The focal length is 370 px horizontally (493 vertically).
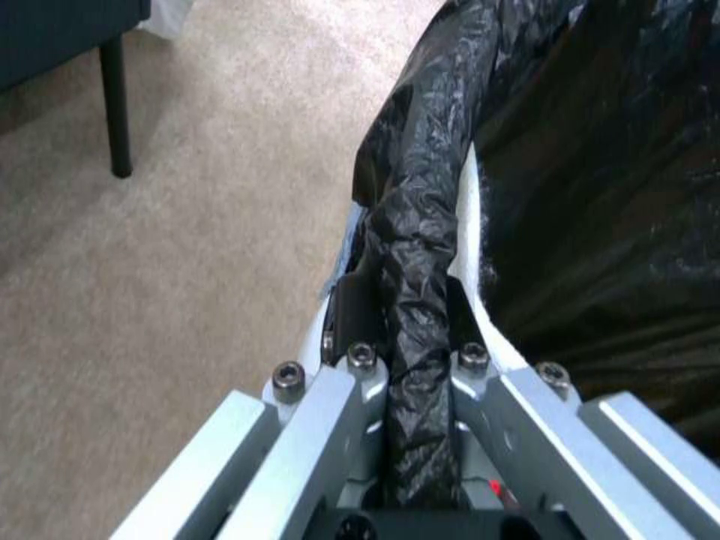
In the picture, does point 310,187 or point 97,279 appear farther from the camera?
point 310,187

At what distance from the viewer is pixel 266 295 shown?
0.546 metres

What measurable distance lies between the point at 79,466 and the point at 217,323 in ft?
0.604

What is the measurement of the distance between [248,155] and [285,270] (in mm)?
177

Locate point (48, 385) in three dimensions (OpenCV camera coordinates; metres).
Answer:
(-0.337, 0.096, 0.397)

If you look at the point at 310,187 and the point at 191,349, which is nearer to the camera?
the point at 191,349

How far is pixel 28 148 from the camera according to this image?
485 millimetres

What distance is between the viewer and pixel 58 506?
362mm

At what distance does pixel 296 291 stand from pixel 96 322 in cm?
25.7

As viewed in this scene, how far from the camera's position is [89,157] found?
51.5 cm

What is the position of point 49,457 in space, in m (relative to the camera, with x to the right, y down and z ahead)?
(-0.315, 0.146, 0.373)

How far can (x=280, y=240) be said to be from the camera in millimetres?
594

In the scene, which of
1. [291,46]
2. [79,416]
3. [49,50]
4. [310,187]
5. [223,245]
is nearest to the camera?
[49,50]

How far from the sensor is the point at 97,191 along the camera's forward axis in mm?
501

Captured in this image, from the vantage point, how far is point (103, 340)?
1.425ft

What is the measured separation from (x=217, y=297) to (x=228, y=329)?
39 mm

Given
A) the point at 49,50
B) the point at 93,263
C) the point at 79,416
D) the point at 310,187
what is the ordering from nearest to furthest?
the point at 49,50
the point at 79,416
the point at 93,263
the point at 310,187

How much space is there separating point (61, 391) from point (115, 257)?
13.6 centimetres

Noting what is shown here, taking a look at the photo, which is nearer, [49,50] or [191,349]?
[49,50]

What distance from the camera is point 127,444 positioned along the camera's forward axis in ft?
1.328

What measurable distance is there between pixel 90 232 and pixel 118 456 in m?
0.222

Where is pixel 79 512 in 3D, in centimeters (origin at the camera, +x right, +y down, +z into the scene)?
(-28.0, 18.5, 36.6)

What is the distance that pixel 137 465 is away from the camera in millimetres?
401
